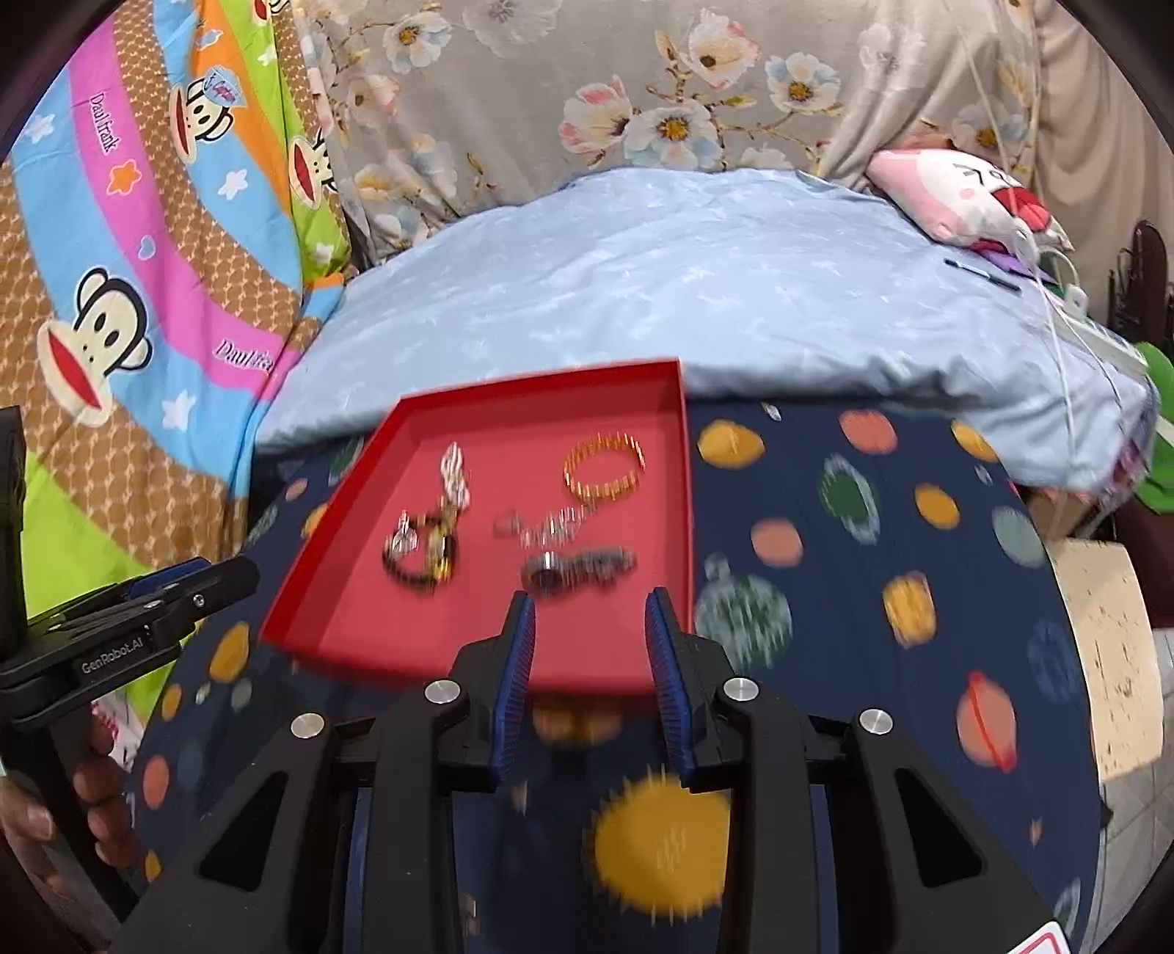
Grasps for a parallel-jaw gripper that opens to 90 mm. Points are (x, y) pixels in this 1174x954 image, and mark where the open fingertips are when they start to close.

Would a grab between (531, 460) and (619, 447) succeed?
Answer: No

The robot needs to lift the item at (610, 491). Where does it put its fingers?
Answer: [[550, 482], [657, 456]]

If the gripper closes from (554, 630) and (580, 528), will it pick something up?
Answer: Yes

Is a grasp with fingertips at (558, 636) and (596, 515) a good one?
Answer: No

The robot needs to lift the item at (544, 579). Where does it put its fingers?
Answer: [[570, 550], [578, 601]]

